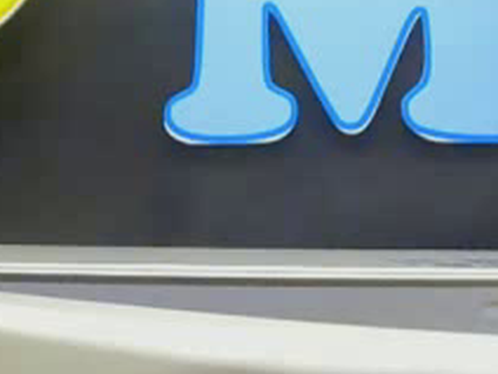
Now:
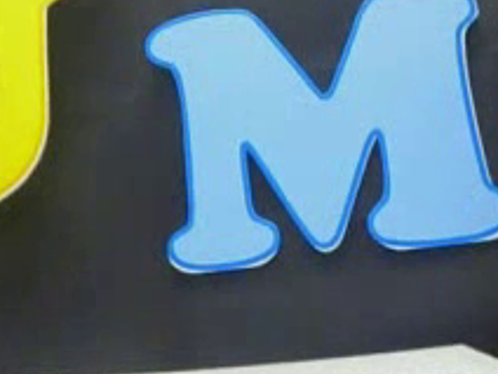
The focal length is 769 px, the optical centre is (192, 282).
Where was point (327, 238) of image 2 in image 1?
[353, 119]
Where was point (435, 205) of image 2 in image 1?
[479, 97]
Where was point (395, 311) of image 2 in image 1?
[424, 210]
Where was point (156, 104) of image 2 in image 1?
out of view
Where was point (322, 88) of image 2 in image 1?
out of view
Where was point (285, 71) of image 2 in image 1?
out of view
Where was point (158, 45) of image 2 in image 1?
out of view
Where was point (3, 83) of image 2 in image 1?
out of view
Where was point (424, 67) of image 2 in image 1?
out of view
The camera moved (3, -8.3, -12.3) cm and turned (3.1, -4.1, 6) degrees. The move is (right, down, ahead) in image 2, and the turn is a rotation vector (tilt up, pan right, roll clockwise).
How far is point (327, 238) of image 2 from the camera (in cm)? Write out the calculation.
Same point in image 1: (353, 119)
Lens distortion: too large to triangulate
Depth by eye ≈ 71.1 cm
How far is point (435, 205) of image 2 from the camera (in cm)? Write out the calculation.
Same point in image 1: (479, 97)
Lens distortion: too large to triangulate
Depth by eye ≈ 69.3 cm
